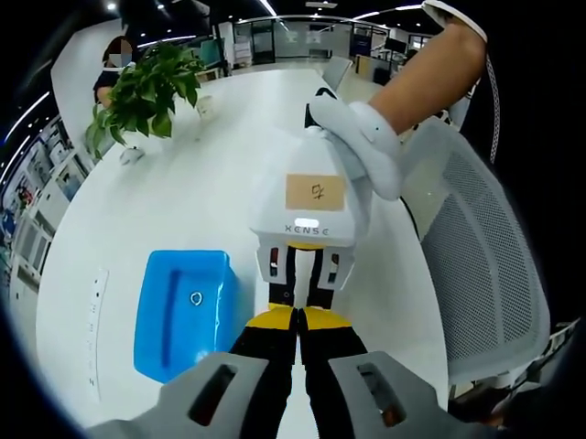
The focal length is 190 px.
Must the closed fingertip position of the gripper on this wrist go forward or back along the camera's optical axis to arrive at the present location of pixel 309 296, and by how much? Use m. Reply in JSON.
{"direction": "forward", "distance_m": 0.051}

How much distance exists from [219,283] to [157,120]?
43.2 centimetres

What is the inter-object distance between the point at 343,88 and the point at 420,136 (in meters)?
3.83

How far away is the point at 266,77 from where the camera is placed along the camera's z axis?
3.366ft

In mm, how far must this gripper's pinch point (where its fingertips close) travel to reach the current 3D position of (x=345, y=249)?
62

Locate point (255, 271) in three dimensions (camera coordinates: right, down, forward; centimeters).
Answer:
(-5.7, 6.9, 25.0)

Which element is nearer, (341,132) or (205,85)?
(341,132)

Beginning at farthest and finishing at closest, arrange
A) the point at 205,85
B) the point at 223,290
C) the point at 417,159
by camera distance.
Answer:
1. the point at 205,85
2. the point at 417,159
3. the point at 223,290

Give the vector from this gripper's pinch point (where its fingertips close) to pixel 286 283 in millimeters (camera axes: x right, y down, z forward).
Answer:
(-13, -3, 50)

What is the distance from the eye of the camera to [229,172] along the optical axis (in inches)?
14.86

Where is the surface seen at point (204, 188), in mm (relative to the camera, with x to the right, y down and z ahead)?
(-184, -62, 350)

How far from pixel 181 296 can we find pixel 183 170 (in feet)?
1.00

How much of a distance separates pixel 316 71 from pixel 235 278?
4.999 ft

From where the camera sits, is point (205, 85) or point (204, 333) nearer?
point (204, 333)

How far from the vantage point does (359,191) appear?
0.09 m

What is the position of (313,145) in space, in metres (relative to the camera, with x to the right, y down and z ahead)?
(0.007, -0.034, 0.084)

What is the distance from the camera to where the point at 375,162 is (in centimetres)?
7.6

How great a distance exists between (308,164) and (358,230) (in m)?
0.04

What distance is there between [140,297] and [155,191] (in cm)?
28.3

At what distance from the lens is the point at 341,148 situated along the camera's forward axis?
0.08 meters

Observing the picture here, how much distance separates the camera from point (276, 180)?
84mm

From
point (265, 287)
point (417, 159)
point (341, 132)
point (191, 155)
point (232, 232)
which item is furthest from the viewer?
point (191, 155)

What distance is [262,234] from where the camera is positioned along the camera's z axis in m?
0.09

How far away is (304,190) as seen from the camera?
0.08 meters

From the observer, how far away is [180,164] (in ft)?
1.35

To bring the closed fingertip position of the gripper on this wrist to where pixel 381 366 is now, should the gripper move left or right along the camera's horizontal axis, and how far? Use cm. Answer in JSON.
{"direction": "right", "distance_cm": 2.5}

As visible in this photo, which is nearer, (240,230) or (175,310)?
(175,310)
